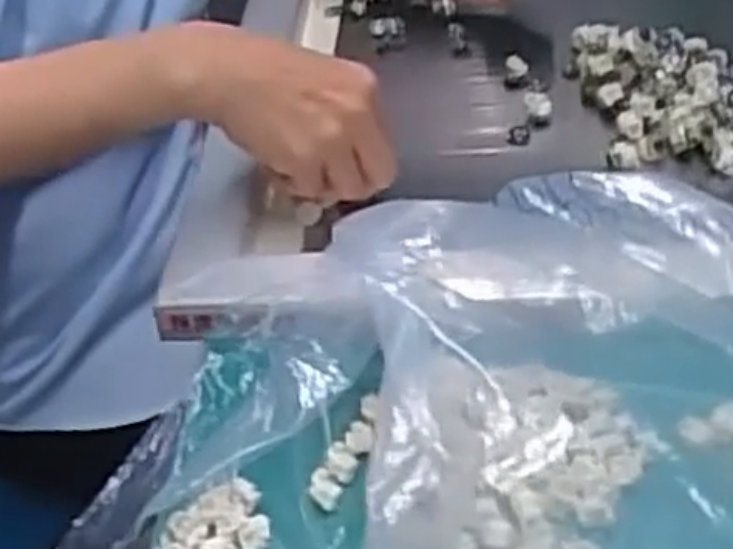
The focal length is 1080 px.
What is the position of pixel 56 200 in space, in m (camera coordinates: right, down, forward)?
(-0.199, -0.047, 0.688)

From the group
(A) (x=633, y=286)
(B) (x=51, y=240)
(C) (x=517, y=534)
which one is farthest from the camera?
(B) (x=51, y=240)

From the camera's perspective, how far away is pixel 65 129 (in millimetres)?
543

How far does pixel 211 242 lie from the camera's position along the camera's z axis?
0.553 m

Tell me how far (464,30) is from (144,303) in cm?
28.6

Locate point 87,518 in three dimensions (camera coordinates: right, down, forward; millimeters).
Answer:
(-115, 101, 440)

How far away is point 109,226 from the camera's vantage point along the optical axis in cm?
70.5

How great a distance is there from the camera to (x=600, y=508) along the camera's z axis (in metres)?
0.436

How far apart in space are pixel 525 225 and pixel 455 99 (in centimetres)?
24.2

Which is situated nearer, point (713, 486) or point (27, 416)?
point (713, 486)

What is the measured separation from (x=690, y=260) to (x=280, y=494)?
210 millimetres

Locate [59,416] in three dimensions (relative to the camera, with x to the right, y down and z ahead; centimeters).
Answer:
(-20.3, 9.4, 70.8)

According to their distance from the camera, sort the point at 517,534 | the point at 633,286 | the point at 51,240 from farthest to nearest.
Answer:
the point at 51,240 → the point at 633,286 → the point at 517,534

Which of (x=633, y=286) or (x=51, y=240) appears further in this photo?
(x=51, y=240)

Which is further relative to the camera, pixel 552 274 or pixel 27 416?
pixel 27 416

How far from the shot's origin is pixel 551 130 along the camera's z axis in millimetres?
648

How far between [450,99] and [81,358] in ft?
0.974

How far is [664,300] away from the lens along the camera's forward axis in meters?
0.493

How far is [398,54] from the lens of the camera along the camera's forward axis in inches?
29.15

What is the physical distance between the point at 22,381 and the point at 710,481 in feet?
1.524

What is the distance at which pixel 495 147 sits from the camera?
2.132 feet

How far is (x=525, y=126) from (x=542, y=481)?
27.1 centimetres

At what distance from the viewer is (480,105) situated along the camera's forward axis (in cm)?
69.0
